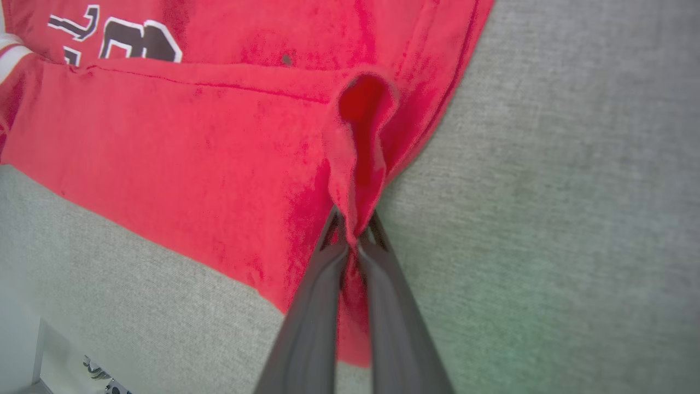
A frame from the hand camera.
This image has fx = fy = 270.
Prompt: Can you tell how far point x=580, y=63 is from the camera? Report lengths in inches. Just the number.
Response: 3.3

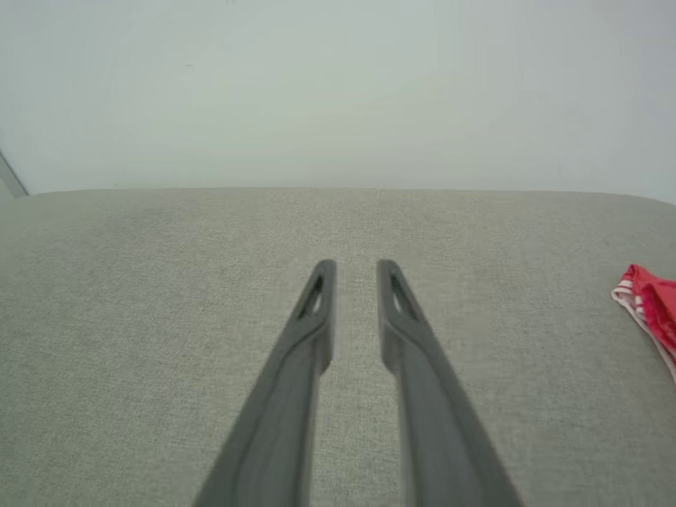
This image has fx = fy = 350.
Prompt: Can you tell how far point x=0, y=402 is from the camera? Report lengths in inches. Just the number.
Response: 10.2

